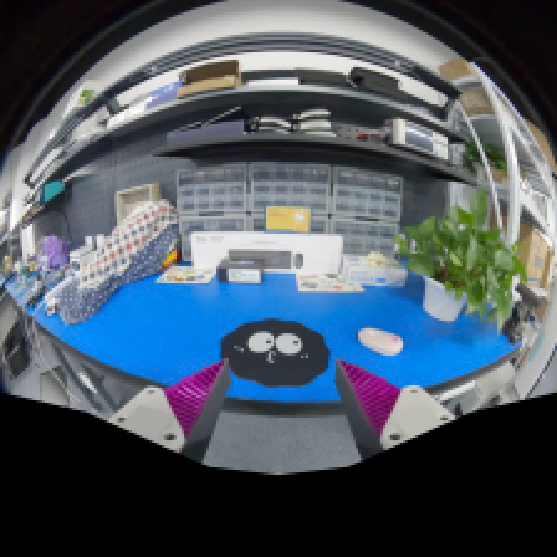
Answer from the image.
For this image, is the camera closer to the white machine seen at (269, 249) or not, when compared with the blue table cover seen at (150, 324)?
a. No
b. Yes
Answer: a
Along the viewing direction, how far away is the surface at (160, 294)?
a. 1083 mm
b. 605 mm
Answer: b
Can you tell how far the small pale oval mouse seen at (379, 339) is from the camera?
a. 396 mm
b. 222 mm
c. 706 mm
d. 1259 mm
Answer: a
Estimate the camera's range to the surface at (361, 329).
a. 474 mm
b. 269 mm
c. 833 mm
Answer: a
how far the small pale oval mouse seen at (379, 339) from the green potted plant seen at (463, 249)
a. 315 mm
b. 188 mm
c. 529 mm
Answer: a
